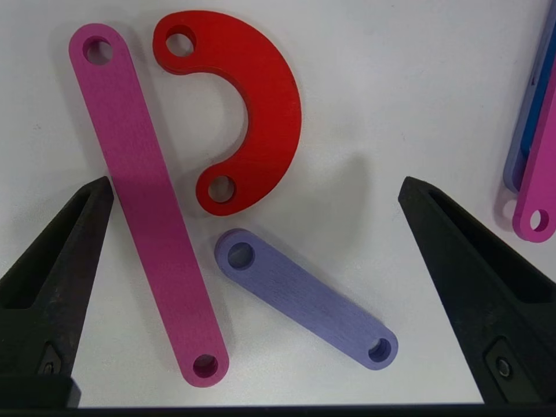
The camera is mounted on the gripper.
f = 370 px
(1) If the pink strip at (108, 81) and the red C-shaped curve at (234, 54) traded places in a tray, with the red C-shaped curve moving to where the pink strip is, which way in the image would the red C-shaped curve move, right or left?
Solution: Left.
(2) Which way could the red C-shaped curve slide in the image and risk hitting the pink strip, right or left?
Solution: Left.
